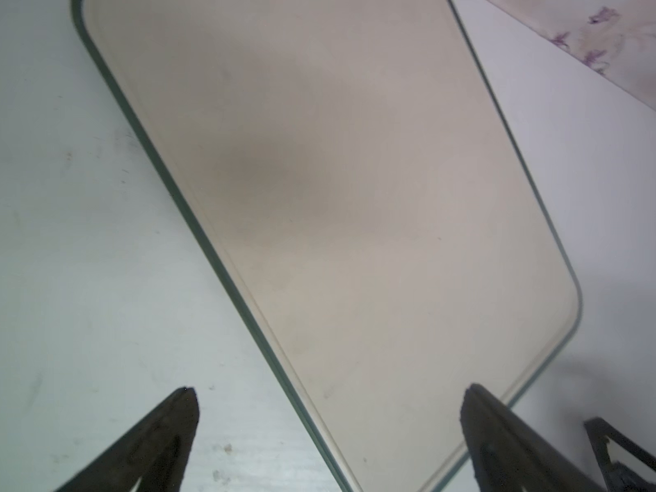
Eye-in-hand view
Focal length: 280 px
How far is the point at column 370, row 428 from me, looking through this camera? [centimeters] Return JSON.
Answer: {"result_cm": 20.3}
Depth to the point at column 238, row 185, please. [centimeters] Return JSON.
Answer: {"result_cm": 18.9}
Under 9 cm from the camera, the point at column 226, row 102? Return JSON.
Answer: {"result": false}
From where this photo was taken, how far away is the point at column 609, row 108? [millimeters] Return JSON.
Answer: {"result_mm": 343}
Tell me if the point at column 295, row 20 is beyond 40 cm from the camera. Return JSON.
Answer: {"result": false}
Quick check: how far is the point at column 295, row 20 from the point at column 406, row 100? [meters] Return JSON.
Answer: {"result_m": 0.108}
